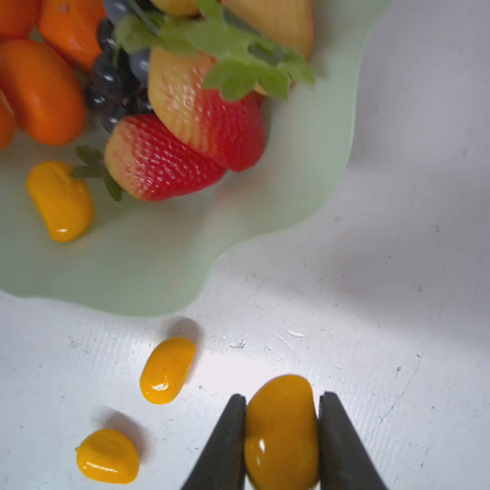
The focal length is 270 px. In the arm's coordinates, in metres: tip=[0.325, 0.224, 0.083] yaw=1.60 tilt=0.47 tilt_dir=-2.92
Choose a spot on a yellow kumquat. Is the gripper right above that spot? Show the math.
Yellow kumquat: at (280, 437)
Spot straight below the gripper: (270, 408)
Offset right in the picture ≈ 0.003 m
Offset up in the picture ≈ 0.002 m
Picture right, in the arm's axes = (cos(yaw), sin(yaw)) = (cos(1.60), sin(1.60)) = (-0.029, 1.000)
Picture up, in the arm's axes = (-sin(yaw), cos(yaw)) = (-1.000, -0.029)
Move = offset right × picture right + offset up × picture up = 0.003 × (-0.029, 1.000) + 0.002 × (-1.000, -0.029) = (-0.002, 0.003) m
Goal = tip + move = (0.325, 0.224) + (-0.002, 0.003) = (0.323, 0.227) m
Distance to move = √((-0.002)² + 0.003²) = 0.004 m
Lined up (within 0.02 m)? 0.004 < 0.02, so yes
